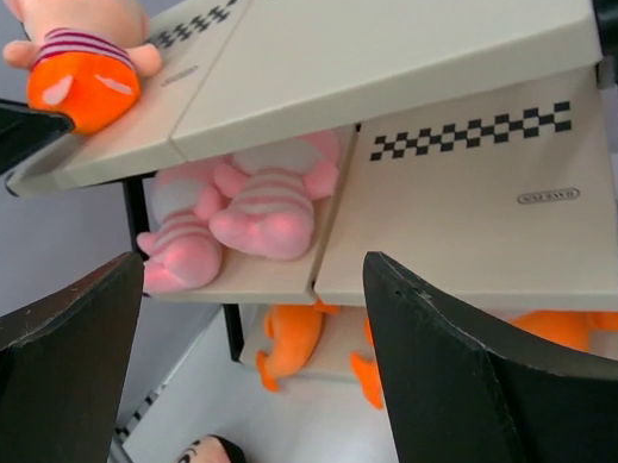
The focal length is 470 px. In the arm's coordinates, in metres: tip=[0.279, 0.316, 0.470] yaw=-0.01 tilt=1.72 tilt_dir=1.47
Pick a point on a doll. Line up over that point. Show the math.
Doll: at (86, 54)
Spot straight below the gripper: (288, 300)
Gap right in the picture ~ -0.137 m
Gap up in the picture ~ 0.259 m
Picture right, in the arm's axes = (cos(yaw), sin(yaw)) = (cos(-0.01), sin(-0.01)) = (1.000, -0.010)
Picture up, in the arm's axes = (-sin(yaw), cos(yaw)) = (0.010, 1.000)
Move = gap right * picture right + gap up * picture up = -0.137 * (1.000, -0.010) + 0.259 * (0.010, 1.000) = (-0.134, 0.260) m
Goal = tip + move = (0.279, 0.316) + (-0.134, 0.260) = (0.145, 0.576) m
Length of the move = sqrt((-0.134)**2 + 0.260**2) = 0.292 m
Lined up already (within 0.02 m)? 0.292 >= 0.02, so no
